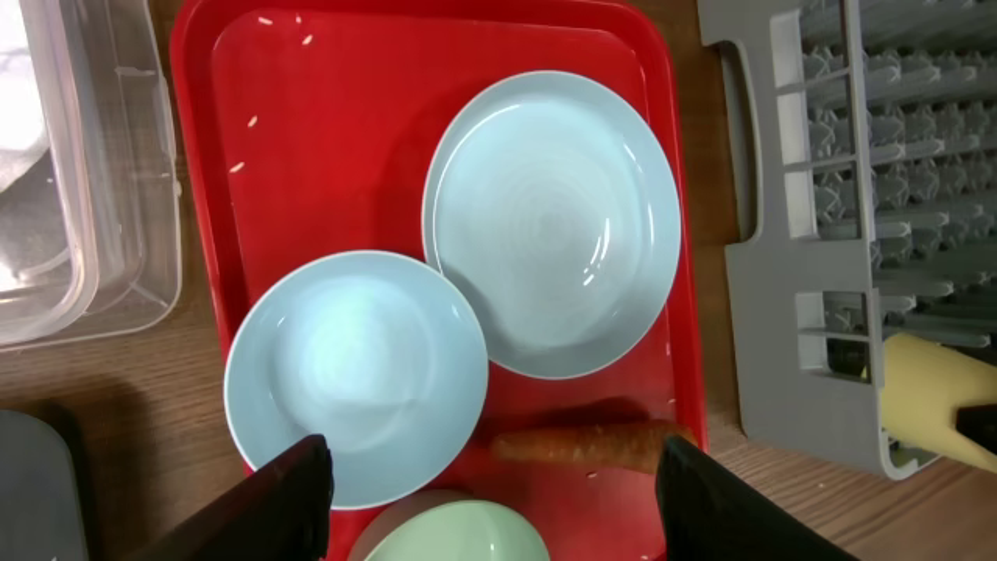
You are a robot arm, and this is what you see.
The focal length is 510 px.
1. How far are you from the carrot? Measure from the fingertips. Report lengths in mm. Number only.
251
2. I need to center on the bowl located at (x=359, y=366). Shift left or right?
left
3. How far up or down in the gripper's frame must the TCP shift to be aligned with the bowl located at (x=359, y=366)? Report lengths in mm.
down: 90
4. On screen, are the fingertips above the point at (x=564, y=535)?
yes
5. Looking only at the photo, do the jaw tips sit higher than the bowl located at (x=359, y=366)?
no
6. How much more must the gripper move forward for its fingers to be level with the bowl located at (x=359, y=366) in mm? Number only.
155
